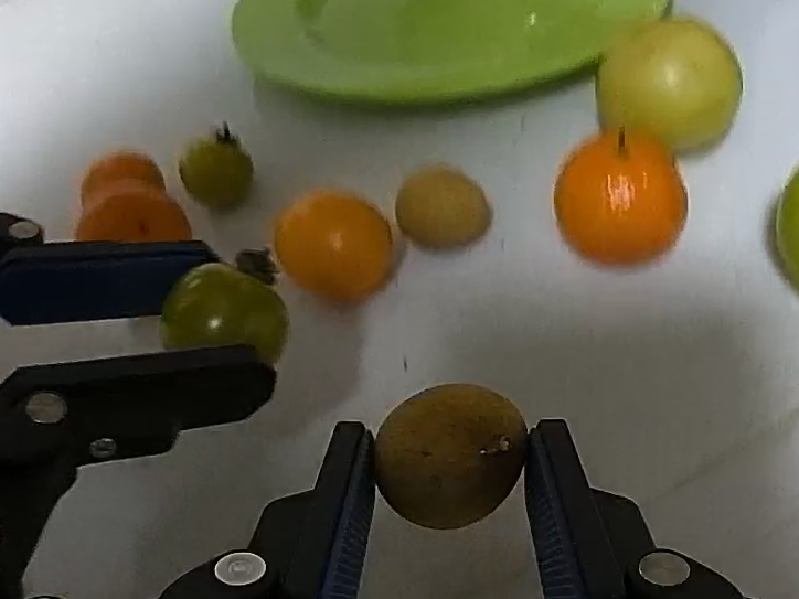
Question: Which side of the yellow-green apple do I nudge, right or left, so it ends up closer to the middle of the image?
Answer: Right.

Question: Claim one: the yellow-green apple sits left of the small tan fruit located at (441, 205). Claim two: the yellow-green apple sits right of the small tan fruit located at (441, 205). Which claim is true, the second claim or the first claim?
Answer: The second claim.

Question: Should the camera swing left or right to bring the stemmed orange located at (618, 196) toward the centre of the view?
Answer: Right.

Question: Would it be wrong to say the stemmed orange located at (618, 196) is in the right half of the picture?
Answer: No.

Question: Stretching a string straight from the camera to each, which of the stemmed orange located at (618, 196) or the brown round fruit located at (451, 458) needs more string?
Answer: The stemmed orange.

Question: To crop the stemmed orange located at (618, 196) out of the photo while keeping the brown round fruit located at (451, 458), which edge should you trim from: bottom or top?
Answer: Top.

